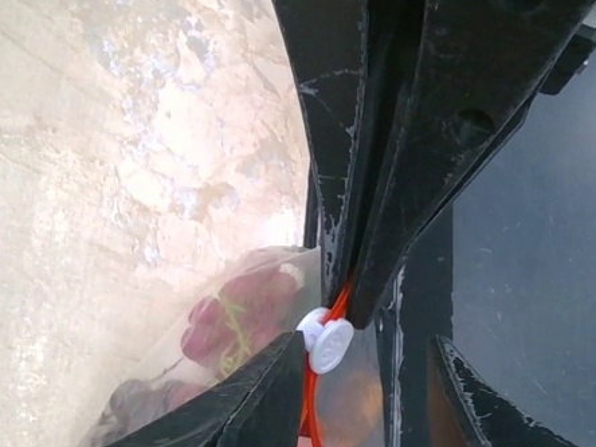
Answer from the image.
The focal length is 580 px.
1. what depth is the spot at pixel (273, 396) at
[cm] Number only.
10.7
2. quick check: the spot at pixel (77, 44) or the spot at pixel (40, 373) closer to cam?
spot at pixel (40, 373)
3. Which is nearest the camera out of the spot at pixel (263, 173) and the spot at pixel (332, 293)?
spot at pixel (332, 293)
